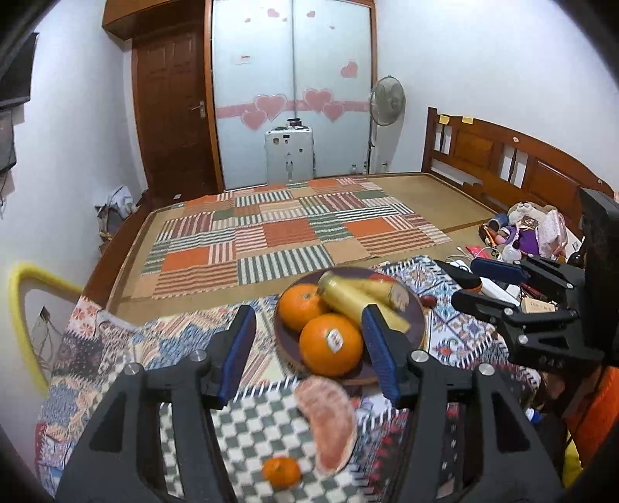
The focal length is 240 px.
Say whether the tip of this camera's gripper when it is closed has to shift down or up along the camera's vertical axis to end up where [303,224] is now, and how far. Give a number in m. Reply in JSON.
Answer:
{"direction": "up", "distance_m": 0.131}

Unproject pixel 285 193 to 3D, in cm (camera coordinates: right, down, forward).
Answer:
(-12.8, -29.1, 120.8)

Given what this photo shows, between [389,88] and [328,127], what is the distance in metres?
0.708

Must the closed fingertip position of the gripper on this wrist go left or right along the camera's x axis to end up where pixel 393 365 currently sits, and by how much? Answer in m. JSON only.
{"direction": "right", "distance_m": 0.029}

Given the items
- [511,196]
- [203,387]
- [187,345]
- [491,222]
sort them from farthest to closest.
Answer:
[511,196], [491,222], [187,345], [203,387]

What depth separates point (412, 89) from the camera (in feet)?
4.812

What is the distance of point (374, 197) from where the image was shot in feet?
3.792

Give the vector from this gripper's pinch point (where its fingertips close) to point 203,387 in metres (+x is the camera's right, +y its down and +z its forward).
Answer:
(-0.034, 0.009, -0.069)

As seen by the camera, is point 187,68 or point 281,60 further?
point 187,68

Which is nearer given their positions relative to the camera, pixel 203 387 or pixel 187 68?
pixel 203 387

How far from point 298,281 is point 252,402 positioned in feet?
0.610

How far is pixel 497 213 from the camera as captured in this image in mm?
1064

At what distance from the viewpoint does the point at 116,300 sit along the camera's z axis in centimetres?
56.8

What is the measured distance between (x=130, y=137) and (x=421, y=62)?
9.530 ft

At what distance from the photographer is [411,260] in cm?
41.9

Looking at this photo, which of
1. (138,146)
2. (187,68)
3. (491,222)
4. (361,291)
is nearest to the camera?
(361,291)

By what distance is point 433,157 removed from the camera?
1.496 m

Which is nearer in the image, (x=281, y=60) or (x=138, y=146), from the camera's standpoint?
(x=281, y=60)

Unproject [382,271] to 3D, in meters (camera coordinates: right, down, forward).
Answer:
(0.125, 0.038, 0.398)

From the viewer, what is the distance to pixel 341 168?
2.251 metres

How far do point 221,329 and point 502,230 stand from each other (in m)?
1.124

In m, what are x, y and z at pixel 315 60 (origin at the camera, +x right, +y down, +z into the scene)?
(0.045, -1.669, 1.604)

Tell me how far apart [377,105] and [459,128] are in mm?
634

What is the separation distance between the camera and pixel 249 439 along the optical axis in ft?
0.587

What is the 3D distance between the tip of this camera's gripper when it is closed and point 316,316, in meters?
0.141

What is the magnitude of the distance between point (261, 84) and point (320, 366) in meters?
2.111

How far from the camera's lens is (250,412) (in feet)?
0.677
